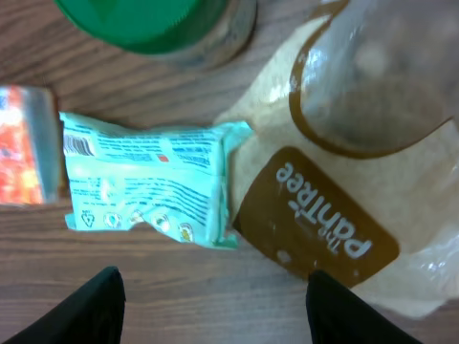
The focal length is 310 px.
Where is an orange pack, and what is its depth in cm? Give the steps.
Position in the image: (8, 118)
Edges: (0, 87), (25, 204)
Size in pixels = sqrt((25 - 0)**2 + (204 - 87)**2) = 120 px
Physical size ~ 7.5 cm
Depth = focal length * physical size / size in pixels = 310 * 7.5 / 120 = 19.4 cm
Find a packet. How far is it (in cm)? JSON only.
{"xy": [147, 176], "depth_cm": 17.7}
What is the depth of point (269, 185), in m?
0.153
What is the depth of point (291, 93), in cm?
17.2
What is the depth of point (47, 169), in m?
0.206
